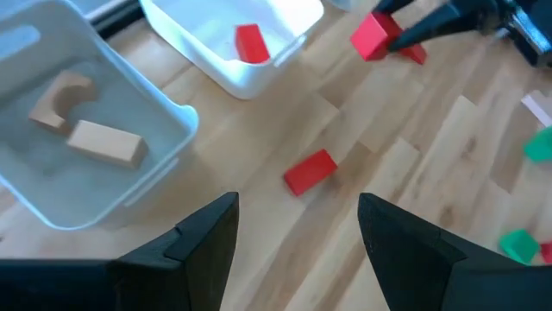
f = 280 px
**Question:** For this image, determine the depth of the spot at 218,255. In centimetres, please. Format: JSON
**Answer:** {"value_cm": 7.9}

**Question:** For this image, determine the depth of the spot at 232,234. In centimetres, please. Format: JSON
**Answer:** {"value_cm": 9.4}

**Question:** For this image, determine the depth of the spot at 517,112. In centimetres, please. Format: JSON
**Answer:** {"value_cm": 45.5}

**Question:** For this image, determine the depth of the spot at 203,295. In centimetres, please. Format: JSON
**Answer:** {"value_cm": 6.8}

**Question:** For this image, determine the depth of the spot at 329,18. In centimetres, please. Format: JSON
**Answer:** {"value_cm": 44.0}

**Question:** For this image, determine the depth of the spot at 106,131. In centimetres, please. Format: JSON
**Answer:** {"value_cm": 28.0}

